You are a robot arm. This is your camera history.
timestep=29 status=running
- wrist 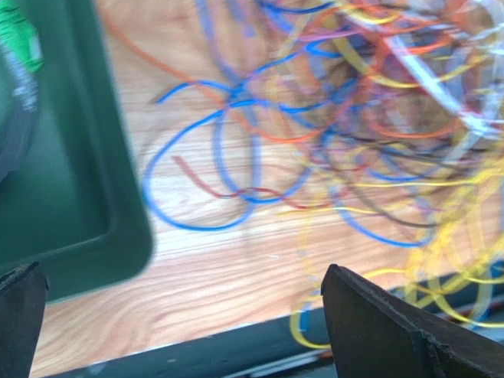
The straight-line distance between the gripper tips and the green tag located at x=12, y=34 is 0.135 m.
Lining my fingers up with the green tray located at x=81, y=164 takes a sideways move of 0.051 m left.
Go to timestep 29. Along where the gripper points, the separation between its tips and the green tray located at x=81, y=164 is 0.093 m.
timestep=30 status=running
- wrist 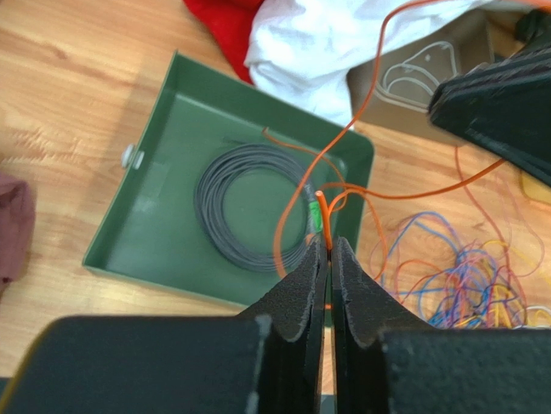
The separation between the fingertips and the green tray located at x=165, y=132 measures 0.275 m.
